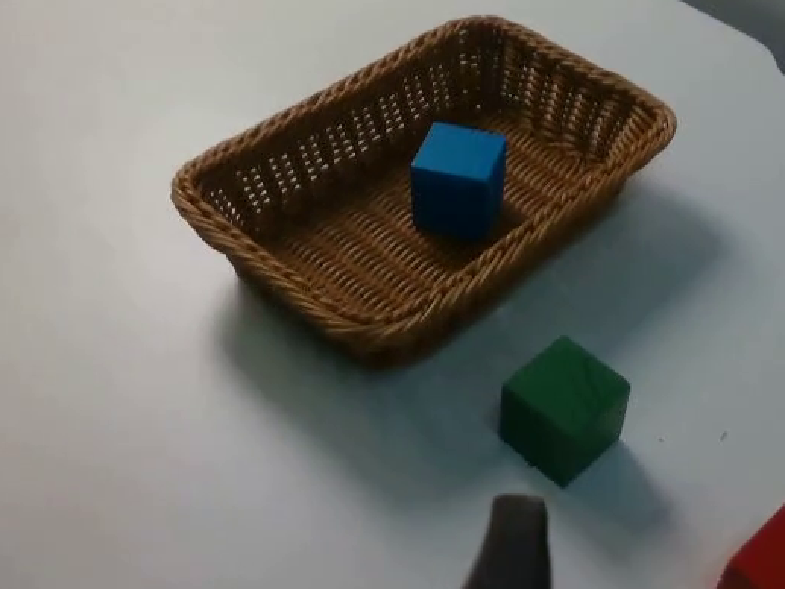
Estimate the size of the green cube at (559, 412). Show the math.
Physical size: about 7.0 cm
Edges: (521, 456), (603, 363)
Size in the image = sqrt((603 - 521)^2 + (456 - 363)^2) = 124 px
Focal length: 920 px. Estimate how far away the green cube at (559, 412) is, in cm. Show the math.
Depth = focal length * physical size / size in the image = 920 * 7.0 / 124 = 51.9 cm
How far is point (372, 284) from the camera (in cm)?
58.8
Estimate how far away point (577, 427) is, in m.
0.471
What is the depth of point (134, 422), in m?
0.522
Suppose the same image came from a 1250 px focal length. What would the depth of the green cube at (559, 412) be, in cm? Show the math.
Depth = focal length * physical size / size in the image = 1250 * 7.0 / 124 = 70.6 cm
